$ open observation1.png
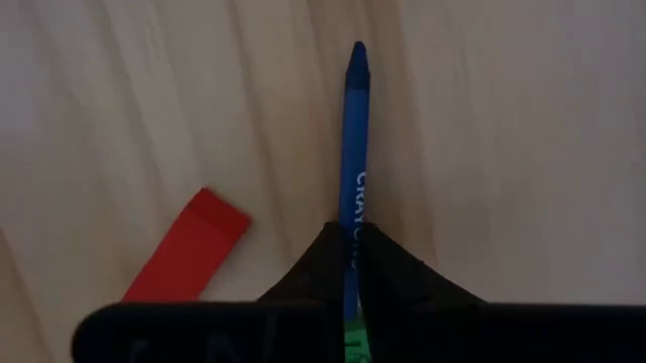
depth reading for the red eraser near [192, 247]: 9.8 cm
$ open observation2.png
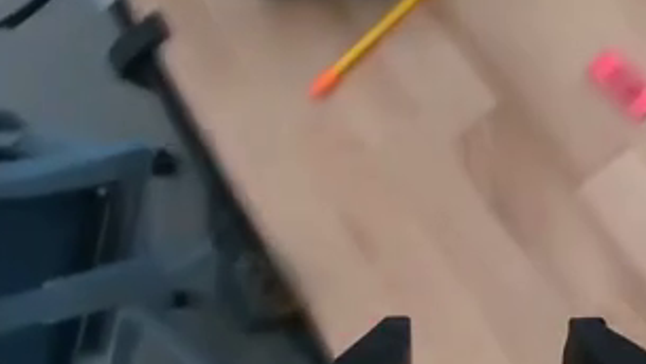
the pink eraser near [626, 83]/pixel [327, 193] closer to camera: the pink eraser near [626, 83]
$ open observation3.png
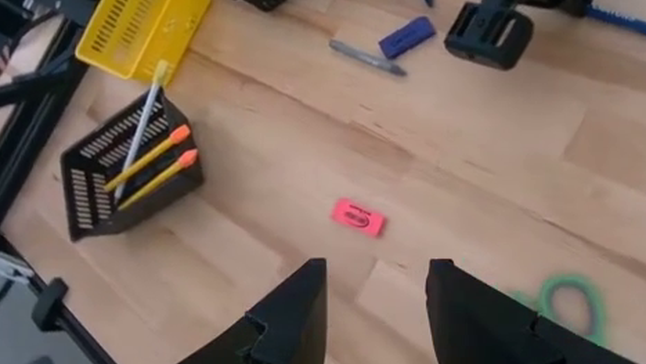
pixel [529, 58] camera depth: 36.5 cm
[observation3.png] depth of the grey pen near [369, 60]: 42.9 cm
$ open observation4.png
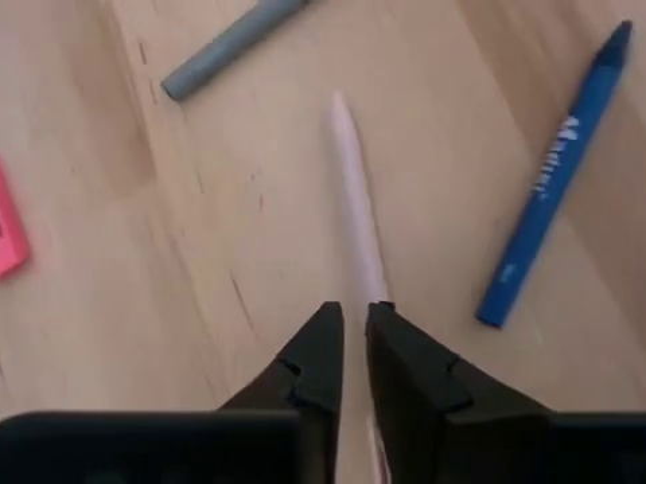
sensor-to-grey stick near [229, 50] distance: 14.5 cm
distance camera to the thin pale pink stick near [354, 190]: 13.3 cm
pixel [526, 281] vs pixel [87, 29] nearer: pixel [526, 281]
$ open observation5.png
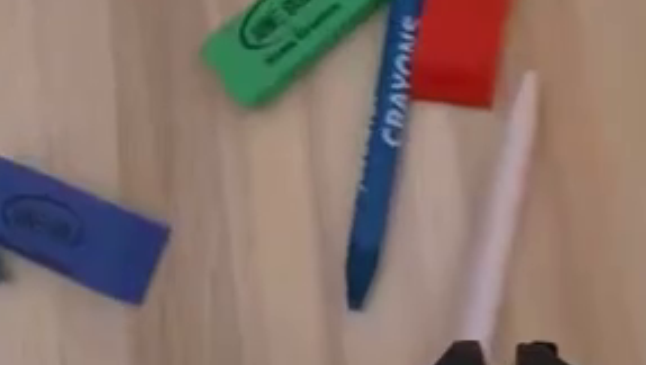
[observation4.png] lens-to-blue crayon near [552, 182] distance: 11.5 cm
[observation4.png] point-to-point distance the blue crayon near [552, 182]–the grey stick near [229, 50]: 10.7 cm
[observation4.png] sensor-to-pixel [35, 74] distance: 17.0 cm
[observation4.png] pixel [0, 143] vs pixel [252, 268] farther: pixel [0, 143]
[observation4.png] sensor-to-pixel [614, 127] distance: 11.8 cm
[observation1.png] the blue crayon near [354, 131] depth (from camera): 9.0 cm
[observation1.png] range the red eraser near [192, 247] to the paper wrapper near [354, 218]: 5.0 cm
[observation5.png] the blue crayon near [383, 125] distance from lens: 17.8 cm
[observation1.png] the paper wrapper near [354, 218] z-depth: 9.9 cm
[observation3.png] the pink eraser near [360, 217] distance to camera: 38.9 cm
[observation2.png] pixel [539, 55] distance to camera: 44.7 cm
